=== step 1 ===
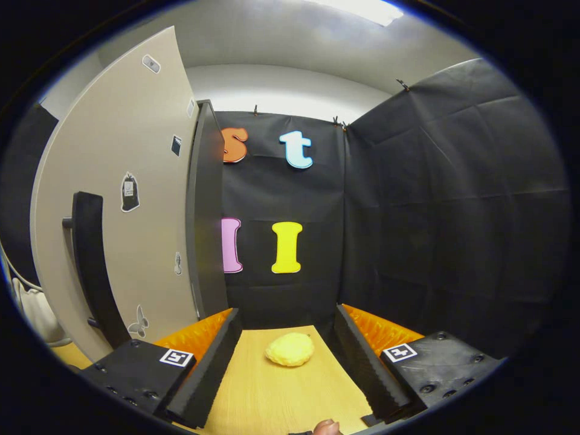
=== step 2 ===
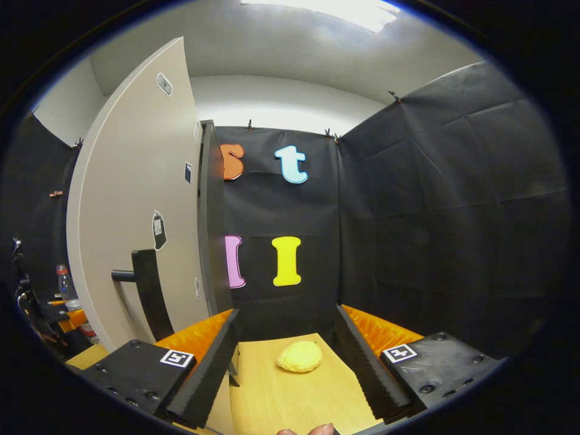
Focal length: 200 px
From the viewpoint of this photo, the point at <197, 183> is 40.8 centimeters away.
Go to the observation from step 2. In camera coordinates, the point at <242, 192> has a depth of 100.9 centimeters.
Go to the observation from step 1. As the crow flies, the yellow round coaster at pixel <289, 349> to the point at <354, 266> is 64.0 centimeters.
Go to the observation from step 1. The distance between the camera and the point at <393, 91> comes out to 136.4 centimeters.
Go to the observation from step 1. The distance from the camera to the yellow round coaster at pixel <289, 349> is 47.4 centimeters.
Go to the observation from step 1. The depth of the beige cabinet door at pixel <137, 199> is 19.0 centimeters.
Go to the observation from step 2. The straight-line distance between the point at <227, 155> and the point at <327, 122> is 84.3 centimeters.
